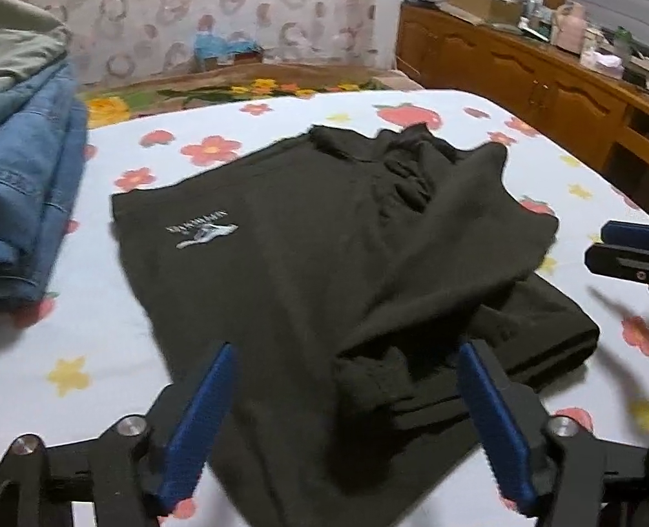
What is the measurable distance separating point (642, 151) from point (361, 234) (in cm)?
128.8

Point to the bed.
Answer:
[0, 383]

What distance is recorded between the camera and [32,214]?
184mm

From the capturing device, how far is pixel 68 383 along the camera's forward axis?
0.535ft

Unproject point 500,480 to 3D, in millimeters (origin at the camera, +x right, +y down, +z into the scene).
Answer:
(37, 48, 71)

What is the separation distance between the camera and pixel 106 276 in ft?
0.719

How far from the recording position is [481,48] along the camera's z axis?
1.507 m

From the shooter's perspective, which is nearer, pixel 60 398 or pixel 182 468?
pixel 182 468

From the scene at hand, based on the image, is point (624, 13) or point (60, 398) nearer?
point (60, 398)

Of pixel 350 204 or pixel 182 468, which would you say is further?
pixel 350 204

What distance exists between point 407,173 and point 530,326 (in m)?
0.164

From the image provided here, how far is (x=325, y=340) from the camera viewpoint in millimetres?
189

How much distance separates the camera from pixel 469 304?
0.184m

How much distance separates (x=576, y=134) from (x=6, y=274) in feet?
5.191

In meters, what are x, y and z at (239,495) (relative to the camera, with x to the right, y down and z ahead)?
(-0.035, 0.093, 0.137)

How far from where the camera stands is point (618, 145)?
107.2 cm

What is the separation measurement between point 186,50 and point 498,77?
1.546 metres

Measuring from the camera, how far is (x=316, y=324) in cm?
19.6
